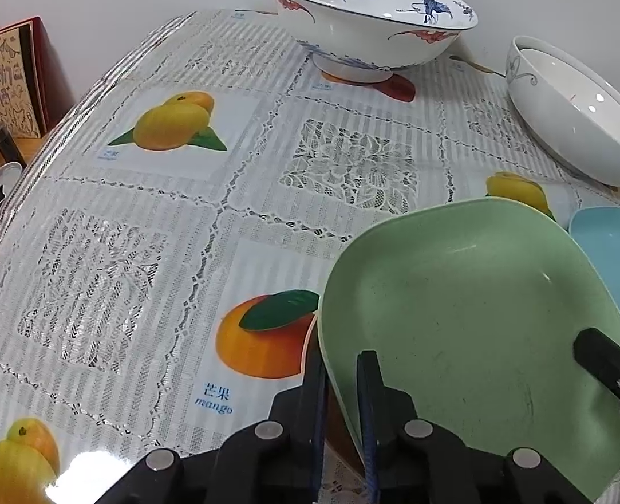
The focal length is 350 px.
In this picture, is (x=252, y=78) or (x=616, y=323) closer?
(x=616, y=323)

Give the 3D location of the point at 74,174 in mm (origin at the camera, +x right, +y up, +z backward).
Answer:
(-158, 54, -194)

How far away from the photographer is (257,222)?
18.6 centimetres

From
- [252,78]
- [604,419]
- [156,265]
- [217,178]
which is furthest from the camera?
[252,78]

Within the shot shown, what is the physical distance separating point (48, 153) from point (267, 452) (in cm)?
26.1

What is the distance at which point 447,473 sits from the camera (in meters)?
0.06

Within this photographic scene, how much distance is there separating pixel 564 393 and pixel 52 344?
0.25m

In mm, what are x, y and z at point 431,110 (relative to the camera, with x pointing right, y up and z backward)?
(99, 119, -263)

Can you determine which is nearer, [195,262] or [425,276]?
[425,276]

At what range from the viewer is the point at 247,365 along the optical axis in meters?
0.15

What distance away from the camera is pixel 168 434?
128 millimetres

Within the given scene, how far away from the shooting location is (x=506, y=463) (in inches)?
2.25

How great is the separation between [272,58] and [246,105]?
79 mm

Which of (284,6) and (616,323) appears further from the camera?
(284,6)

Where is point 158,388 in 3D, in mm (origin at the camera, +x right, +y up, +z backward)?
(-68, -59, -138)

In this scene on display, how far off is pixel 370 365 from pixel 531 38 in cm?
38.5

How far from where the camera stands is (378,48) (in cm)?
21.3

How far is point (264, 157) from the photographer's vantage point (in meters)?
0.21

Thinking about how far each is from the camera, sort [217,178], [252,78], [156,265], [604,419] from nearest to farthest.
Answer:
[604,419] → [156,265] → [217,178] → [252,78]

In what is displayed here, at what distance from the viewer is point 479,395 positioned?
0.13 metres

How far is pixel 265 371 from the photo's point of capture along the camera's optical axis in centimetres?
14.8

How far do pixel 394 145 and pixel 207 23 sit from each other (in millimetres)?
261

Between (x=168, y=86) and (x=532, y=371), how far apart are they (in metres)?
0.31
